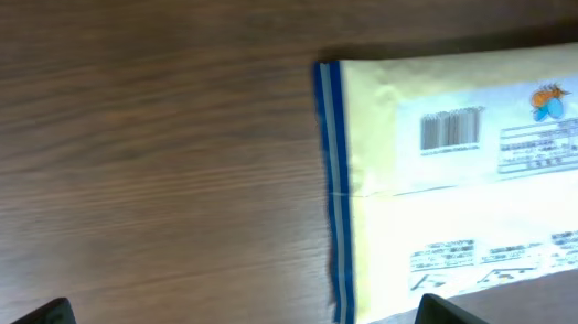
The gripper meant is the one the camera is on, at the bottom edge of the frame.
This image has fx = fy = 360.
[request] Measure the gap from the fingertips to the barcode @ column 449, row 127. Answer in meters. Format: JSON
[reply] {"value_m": 0.120}
